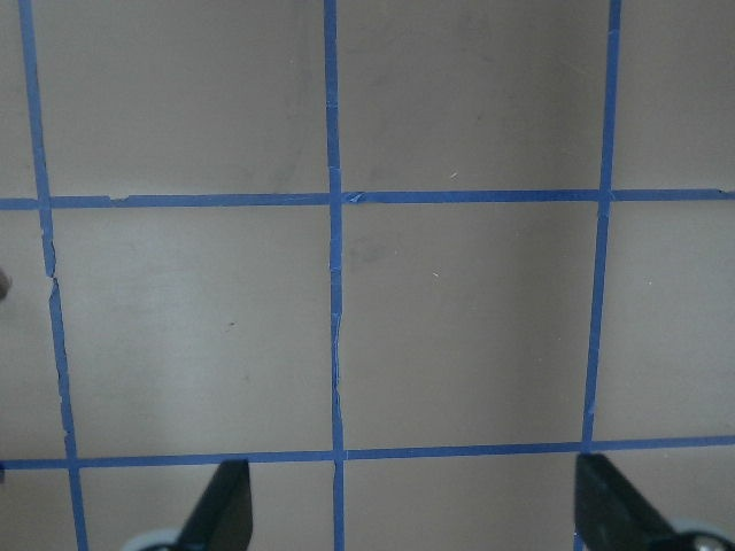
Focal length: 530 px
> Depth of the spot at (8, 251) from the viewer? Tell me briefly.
Roughly 45.0 cm from the viewpoint.
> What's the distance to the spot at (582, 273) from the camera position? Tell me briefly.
48.0 cm or so.
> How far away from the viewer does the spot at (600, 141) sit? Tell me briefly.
Estimated at 45.9 cm.
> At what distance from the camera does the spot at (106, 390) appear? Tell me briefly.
Roughly 47.6 cm from the viewpoint.
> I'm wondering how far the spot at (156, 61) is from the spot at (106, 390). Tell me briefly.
It's about 28.7 cm.
